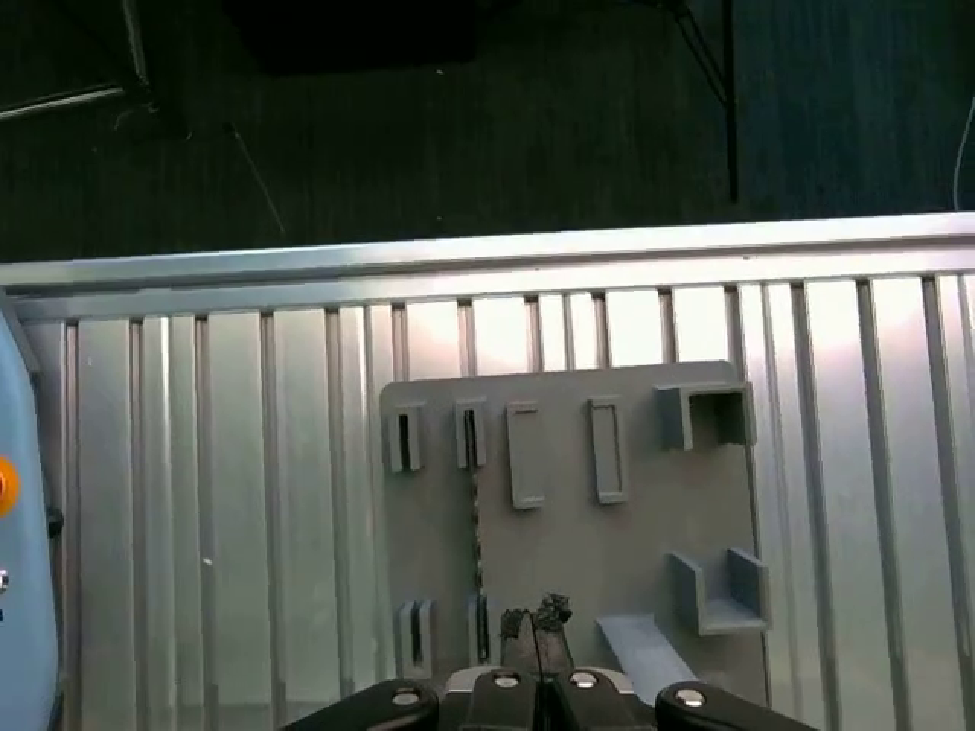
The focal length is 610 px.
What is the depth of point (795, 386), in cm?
35.6
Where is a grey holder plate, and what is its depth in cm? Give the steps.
Location: (614, 494)
Endpoints: (391, 554), (753, 530)
Span in pixels = sqrt((753 - 391)^2 + (554 - 530)^2) = 363 px
Actual span ≈ 20.8 cm
Distance from the camera = focal length * actual span / span in pixels = 610 * 20.8 / 363 = 35.0 cm
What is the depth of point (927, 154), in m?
1.175
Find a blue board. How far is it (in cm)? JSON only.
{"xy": [28, 631], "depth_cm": 31.5}
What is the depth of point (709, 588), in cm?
33.9
